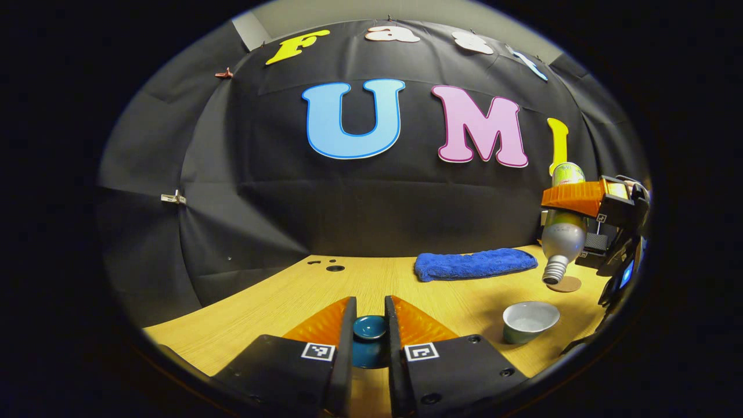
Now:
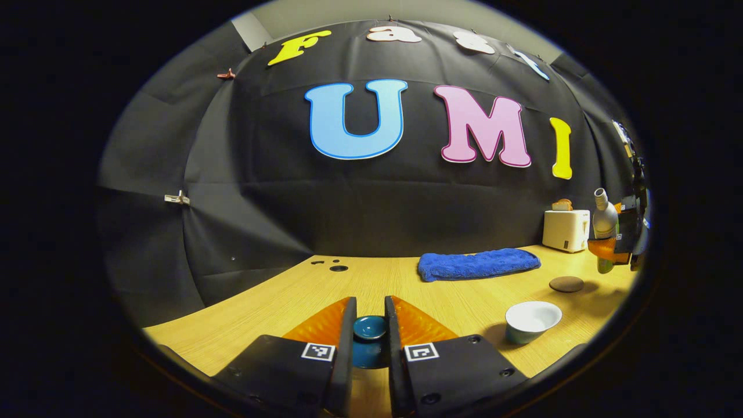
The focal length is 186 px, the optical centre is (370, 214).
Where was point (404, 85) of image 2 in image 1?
[401, 84]
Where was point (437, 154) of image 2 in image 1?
[434, 153]
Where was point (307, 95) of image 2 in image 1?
[305, 94]
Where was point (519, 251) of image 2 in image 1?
[516, 251]
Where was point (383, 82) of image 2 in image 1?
[381, 82]
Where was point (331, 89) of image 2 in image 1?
[328, 89]
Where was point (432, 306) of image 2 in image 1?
[430, 306]
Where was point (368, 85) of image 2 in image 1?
[365, 84]
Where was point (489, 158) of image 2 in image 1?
[486, 158]
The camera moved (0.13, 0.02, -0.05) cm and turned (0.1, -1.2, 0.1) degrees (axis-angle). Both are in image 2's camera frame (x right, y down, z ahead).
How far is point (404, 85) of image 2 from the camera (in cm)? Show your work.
Same point in image 1: (401, 84)
Lens distortion: too large to triangulate
Estimated depth: about 47.1 cm
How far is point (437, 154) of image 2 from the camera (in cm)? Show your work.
Same point in image 1: (434, 153)
Lens distortion: too large to triangulate
Estimated depth: about 51.3 cm
